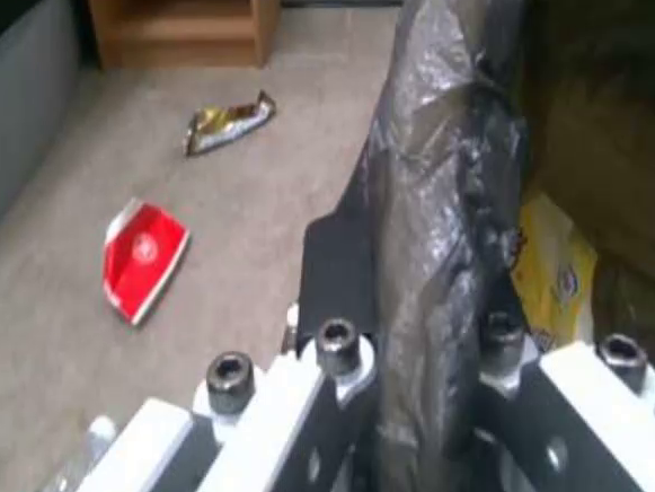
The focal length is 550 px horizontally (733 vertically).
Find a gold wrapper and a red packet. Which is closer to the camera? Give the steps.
Gold wrapper: pixel (215, 126), depth ~ 104.1 cm
Red packet: pixel (144, 237), depth ~ 79.6 cm
Comparison: 79.6 < 104.1
Closer to the camera: red packet
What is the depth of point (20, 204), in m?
0.94
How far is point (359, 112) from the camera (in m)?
1.12
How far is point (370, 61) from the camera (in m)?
1.28
